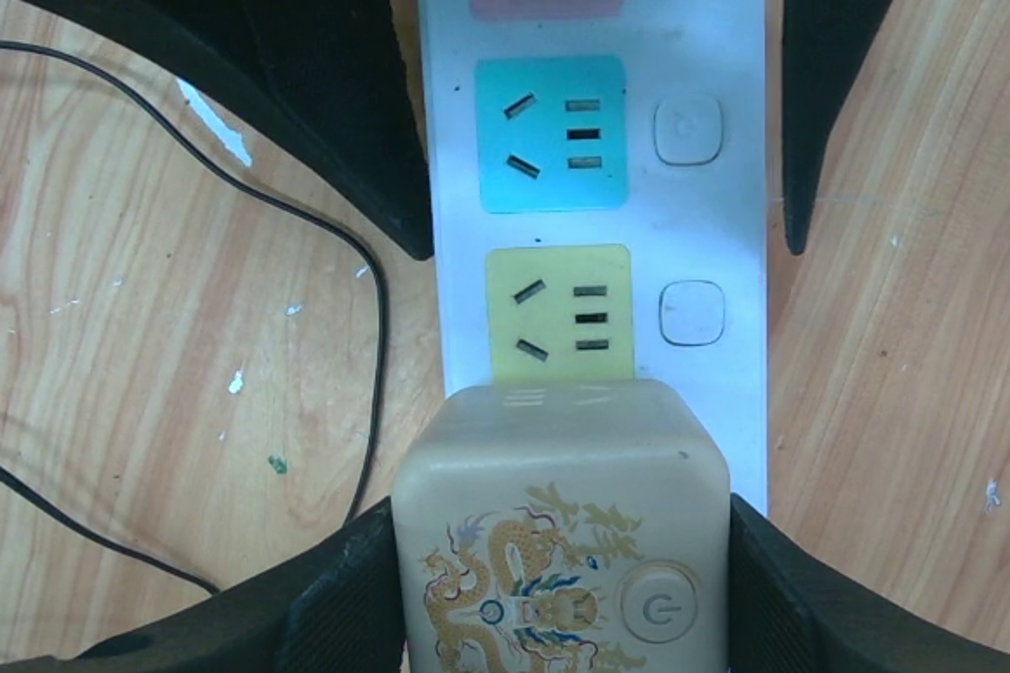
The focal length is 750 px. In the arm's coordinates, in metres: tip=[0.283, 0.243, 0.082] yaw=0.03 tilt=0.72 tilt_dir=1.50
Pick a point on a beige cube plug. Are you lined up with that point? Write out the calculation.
Beige cube plug: at (560, 479)
Spot straight below the gripper: (568, 511)
Error right in the image ≈ -0.002 m
Error up in the image ≈ 0.013 m
Image right, in the arm's axes = (cos(yaw), sin(yaw)) = (cos(0.03), sin(0.03)) = (1.000, 0.030)
Image up, in the arm's axes = (-sin(yaw), cos(yaw)) = (-0.030, 1.000)
Move = error right · image right + error up · image up = -0.002 · (1.000, 0.030) + 0.013 · (-0.030, 1.000) = (-0.002, 0.013) m
Target = tip + move = (0.283, 0.243) + (-0.002, 0.013) = (0.281, 0.256) m
Length of the move = √((-0.002)² + 0.013²) = 0.013 m
Lined up (within 0.02 m)? 0.013 < 0.02, so yes
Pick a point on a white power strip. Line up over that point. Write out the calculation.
White power strip: at (684, 209)
Spot straight below the gripper: (568, 511)
Error right in the image ≈ 0.029 m
Error up in the image ≈ 0.062 m
Image right, in the arm's axes = (cos(yaw), sin(yaw)) = (cos(0.03), sin(0.03)) = (1.000, 0.030)
Image up, in the arm's axes = (-sin(yaw), cos(yaw)) = (-0.030, 1.000)
Move = error right · image right + error up · image up = 0.029 · (1.000, 0.030) + 0.062 · (-0.030, 1.000) = (0.027, 0.063) m
Target = tip + move = (0.283, 0.243) + (0.027, 0.063) = (0.310, 0.306) m
Length of the move = √(0.027² + 0.063²) = 0.069 m
Lined up to begin with (within 0.02 m)? 0.069 ≥ 0.02, so no
